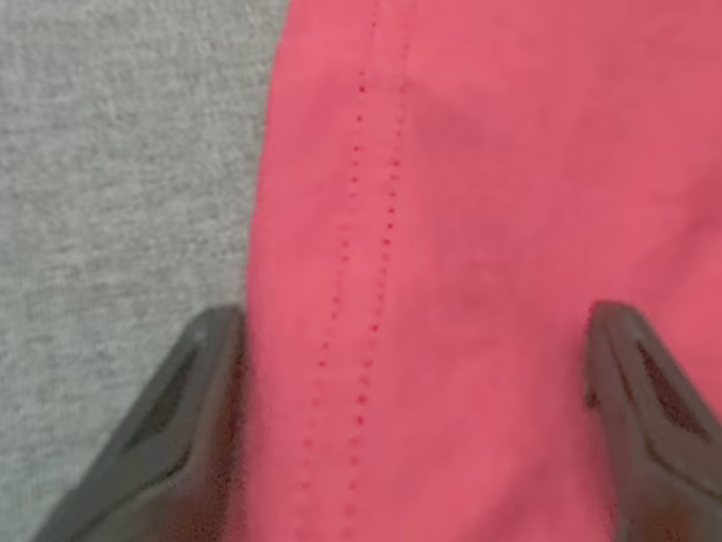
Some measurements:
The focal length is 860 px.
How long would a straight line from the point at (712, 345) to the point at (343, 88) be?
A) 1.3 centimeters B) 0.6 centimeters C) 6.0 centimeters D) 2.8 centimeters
C
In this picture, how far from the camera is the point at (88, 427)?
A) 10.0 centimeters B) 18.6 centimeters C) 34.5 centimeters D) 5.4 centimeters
A
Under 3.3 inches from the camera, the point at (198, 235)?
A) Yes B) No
B
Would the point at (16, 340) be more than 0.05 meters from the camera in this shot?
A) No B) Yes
B
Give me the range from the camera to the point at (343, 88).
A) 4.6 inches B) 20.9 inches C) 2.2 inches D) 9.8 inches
A
